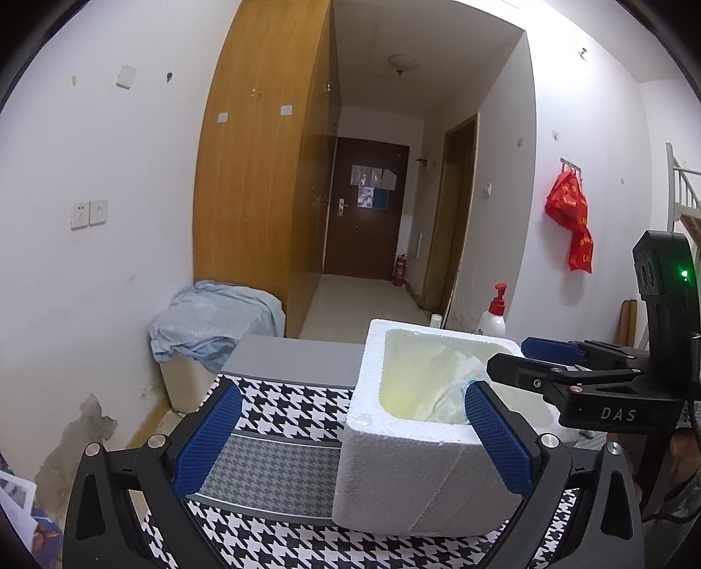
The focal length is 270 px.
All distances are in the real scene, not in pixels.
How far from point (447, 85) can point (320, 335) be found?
2.869m

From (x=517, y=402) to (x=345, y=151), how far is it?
12.896 ft

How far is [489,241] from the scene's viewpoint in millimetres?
1663

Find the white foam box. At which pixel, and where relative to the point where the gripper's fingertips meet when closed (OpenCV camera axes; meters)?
(408,477), offset (0.038, 0.082, 0.022)

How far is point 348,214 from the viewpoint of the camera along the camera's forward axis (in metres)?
3.726

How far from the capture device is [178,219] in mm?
1132

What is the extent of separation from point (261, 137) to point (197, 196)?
48.1cm

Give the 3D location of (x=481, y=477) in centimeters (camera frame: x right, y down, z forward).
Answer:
(9.1, 12.3, 14.6)

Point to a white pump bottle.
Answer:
(493, 317)

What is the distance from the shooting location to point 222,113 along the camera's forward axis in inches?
42.01

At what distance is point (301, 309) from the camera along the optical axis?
214.3 centimetres

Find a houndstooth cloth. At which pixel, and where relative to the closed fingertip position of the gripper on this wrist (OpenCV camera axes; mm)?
[281,416], offset (-102, 124, 221)

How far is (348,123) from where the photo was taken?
128.34 inches

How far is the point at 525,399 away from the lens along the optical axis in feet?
0.682

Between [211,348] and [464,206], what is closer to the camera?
[211,348]

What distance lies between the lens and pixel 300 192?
4.613ft

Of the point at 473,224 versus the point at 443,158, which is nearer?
the point at 473,224

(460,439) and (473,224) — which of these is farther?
(473,224)

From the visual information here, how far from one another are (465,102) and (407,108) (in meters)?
1.369

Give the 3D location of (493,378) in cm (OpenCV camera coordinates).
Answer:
(9.1, 4.8, 15.2)
